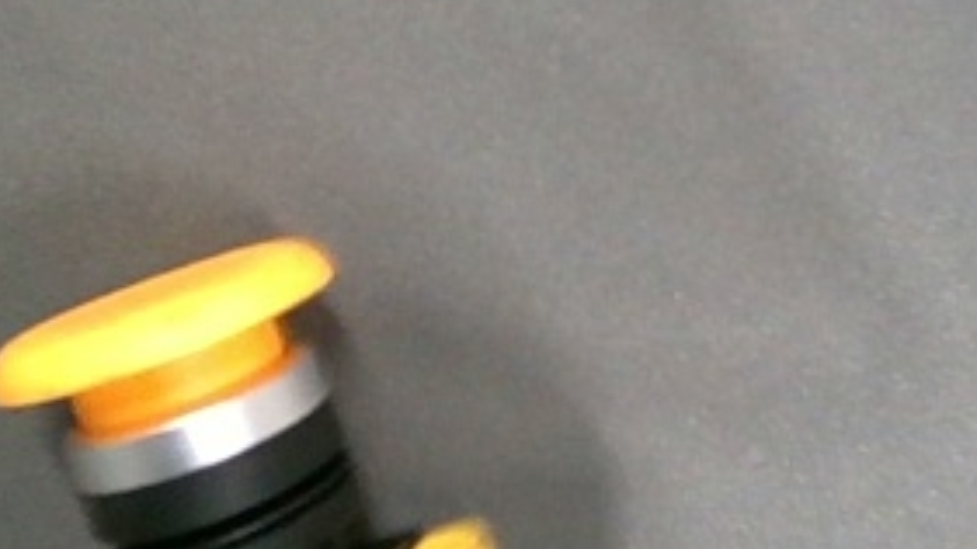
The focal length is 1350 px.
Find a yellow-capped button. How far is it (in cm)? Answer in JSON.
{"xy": [189, 335], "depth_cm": 14.1}
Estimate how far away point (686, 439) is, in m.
0.179
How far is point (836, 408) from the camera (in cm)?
18.1
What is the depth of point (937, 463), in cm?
18.2
